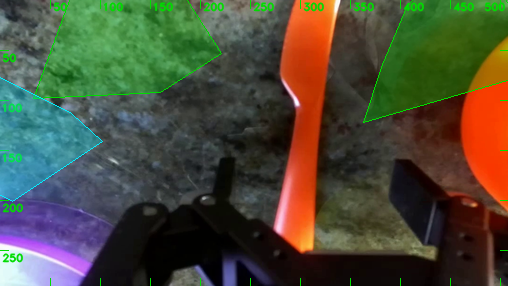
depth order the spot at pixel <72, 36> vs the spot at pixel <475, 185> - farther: spot at pixel <475, 185>
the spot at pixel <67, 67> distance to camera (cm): 16.0
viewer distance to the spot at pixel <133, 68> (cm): 16.2
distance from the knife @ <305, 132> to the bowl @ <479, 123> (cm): 7.4
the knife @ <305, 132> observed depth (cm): 17.1
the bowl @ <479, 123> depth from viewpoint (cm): 14.7
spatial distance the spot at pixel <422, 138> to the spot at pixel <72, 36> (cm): 17.7
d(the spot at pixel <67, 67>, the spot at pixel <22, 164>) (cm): 5.5
